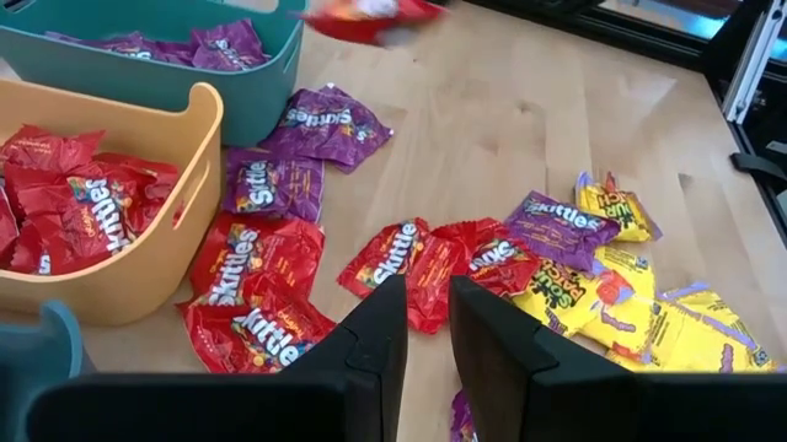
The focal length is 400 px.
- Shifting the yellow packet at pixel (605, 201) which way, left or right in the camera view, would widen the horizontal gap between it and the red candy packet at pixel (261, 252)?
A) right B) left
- A)
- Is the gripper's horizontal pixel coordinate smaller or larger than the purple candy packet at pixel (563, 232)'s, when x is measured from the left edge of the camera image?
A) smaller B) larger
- A)
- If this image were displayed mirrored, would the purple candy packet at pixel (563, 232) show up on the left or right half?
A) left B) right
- A)
